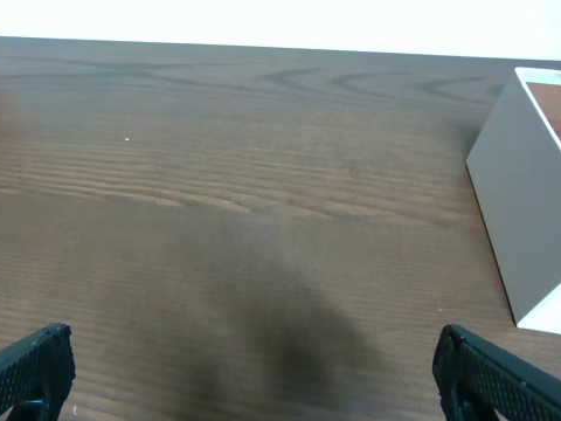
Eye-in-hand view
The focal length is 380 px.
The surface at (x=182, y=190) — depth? Somewhere near 35.6 cm.
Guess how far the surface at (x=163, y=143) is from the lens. 40.5 cm, roughly.
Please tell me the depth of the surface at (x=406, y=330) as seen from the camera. The surface at (x=406, y=330) sits about 27.3 cm away.
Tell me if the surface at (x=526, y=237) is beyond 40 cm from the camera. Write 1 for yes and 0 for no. 0
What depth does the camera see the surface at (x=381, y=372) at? 25.1 cm from the camera.
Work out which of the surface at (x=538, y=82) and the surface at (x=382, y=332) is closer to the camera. The nearer one is the surface at (x=382, y=332).
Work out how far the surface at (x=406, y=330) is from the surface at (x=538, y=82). Around 23.7 cm.
